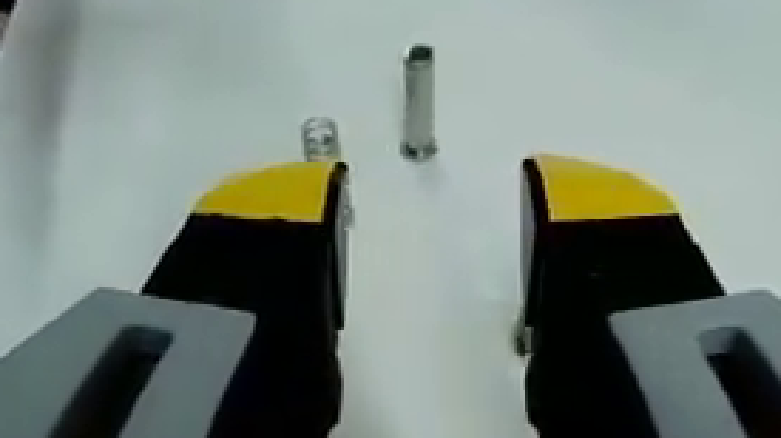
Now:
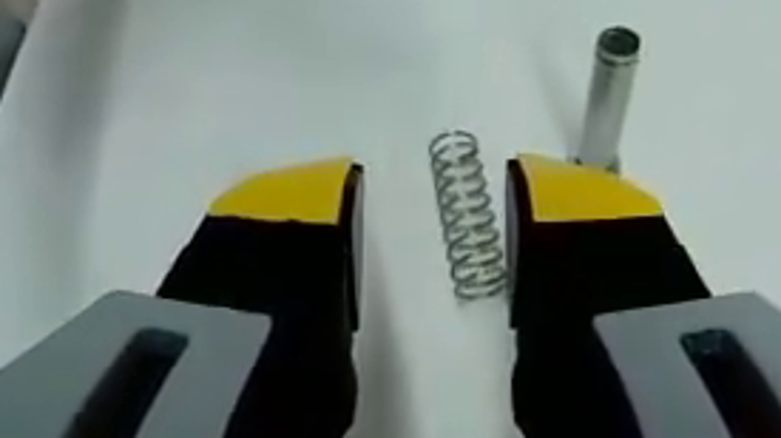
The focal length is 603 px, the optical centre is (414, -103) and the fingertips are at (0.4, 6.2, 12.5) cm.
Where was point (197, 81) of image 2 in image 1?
[138, 95]
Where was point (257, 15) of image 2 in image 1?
[185, 44]
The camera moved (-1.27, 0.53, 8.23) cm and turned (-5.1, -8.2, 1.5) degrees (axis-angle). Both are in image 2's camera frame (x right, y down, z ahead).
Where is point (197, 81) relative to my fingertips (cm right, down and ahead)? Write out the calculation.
In image 1: (138, 95)
Lens distortion: too large to triangulate
Estimated depth ≈ 21.8 cm
Right of the camera ≈ -8.5 cm
Down from the camera ≈ 7.2 cm
From the fingertips = (right, down, depth) - fingertips = (-8.5, 7.2, 21.8) - (0.4, 6.2, 12.5) = (-8.9, 1.0, 9.3) cm
Between the fingers? no
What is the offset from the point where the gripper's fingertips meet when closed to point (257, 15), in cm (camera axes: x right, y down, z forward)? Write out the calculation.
In image 1: (185, 44)
Lens distortion: too large to triangulate
Estimated depth ≈ 25.1 cm
Right of the camera ≈ -6.8 cm
Down from the camera ≈ 5.1 cm
From the fingertips = (right, down, depth) - fingertips = (-6.8, 5.1, 25.1) - (0.4, 6.2, 12.5) = (-7.2, -1.1, 12.6) cm
Between the fingers? no
